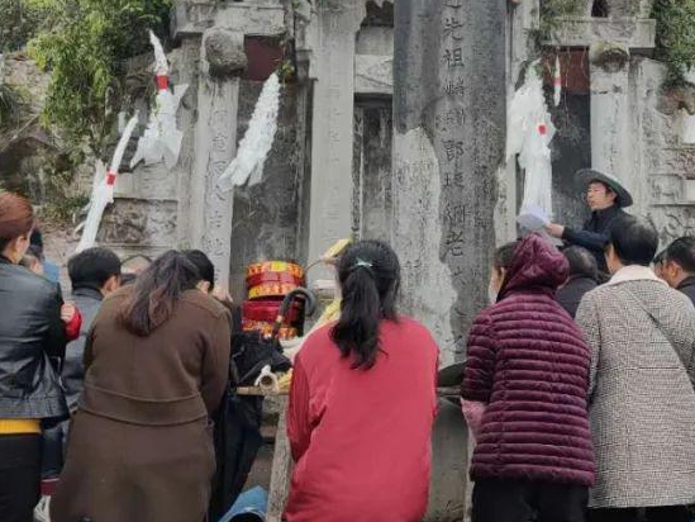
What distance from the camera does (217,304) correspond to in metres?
4.31

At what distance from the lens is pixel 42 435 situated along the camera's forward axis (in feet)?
14.0

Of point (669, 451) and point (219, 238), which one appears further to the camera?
point (219, 238)

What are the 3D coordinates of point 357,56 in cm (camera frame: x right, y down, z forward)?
(11, -223, 1091)

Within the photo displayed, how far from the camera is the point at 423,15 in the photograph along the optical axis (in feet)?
18.5

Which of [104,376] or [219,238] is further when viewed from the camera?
[219,238]

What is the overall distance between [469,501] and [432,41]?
2487 mm

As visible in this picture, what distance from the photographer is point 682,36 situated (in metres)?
11.5

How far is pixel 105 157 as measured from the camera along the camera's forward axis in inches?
475

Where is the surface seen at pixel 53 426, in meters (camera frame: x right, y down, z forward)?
(-1.27, 0.71, 4.67)

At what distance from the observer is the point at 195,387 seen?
13.6 feet

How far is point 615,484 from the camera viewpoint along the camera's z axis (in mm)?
4260

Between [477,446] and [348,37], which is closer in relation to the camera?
[477,446]

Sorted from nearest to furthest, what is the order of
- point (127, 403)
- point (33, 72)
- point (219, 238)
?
point (127, 403), point (219, 238), point (33, 72)

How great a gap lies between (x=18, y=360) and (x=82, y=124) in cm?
888

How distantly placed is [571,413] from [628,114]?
7701mm

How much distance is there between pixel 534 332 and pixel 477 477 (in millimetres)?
632

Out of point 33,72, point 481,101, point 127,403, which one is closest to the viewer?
point 127,403

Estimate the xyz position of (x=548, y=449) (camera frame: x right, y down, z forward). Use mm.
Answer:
(805, 747, 4048)

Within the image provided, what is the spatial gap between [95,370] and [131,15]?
8.36 m

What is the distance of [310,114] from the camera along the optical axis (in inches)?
435

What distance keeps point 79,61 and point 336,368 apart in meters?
9.09

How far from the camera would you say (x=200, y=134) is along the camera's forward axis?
1092cm
